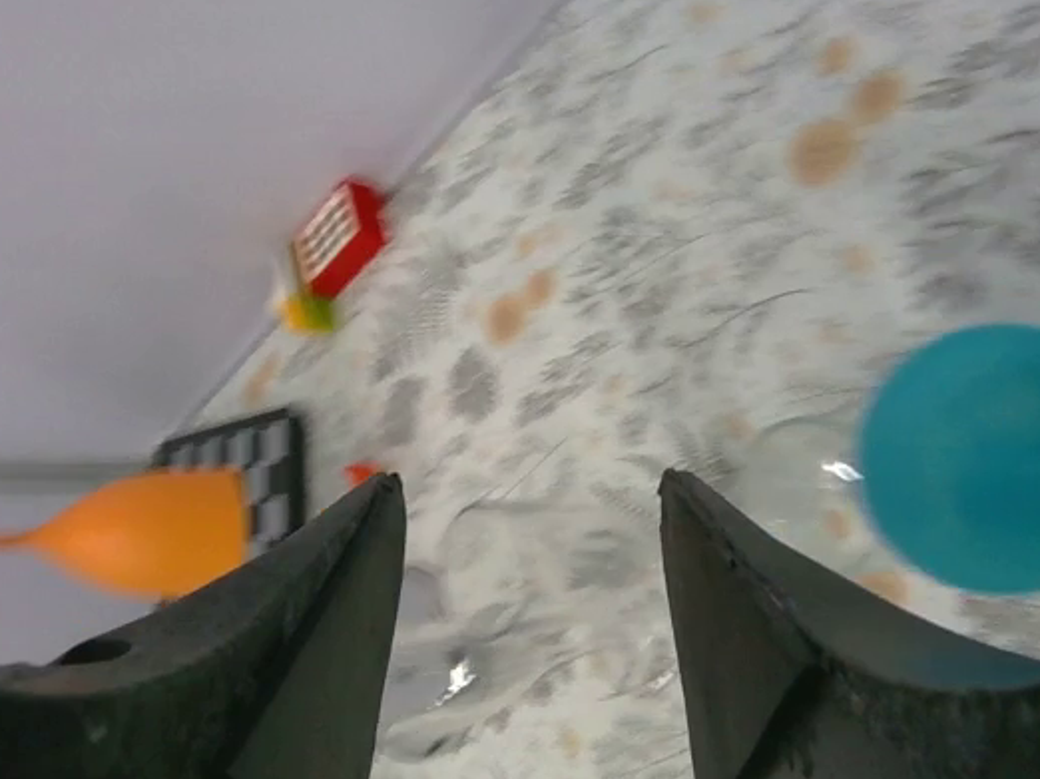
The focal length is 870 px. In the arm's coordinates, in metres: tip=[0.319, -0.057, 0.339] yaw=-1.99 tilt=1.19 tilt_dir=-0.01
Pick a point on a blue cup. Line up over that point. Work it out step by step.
Blue cup: at (1035, 459)
Going straight down, the gripper lands at: (926, 486)
Gap right in the image ~ 0.032 m
Gap up in the image ~ 0.008 m
Image right, in the arm's axes = (cos(yaw), sin(yaw)) = (cos(-1.99), sin(-1.99)) = (-0.407, -0.913)
Image up, in the arm's axes = (-sin(yaw), cos(yaw)) = (0.913, -0.407)
Move = gap right * image right + gap up * image up = 0.032 * (-0.407, -0.913) + 0.008 * (0.913, -0.407) = (-0.006, -0.032) m
Goal = tip + move = (0.319, -0.057) + (-0.006, -0.032) = (0.313, -0.089) m
Length of the move = sqrt((-0.006)**2 + (-0.032)**2) = 0.033 m
Lined up already (within 0.02 m)? 0.033 >= 0.02, so no
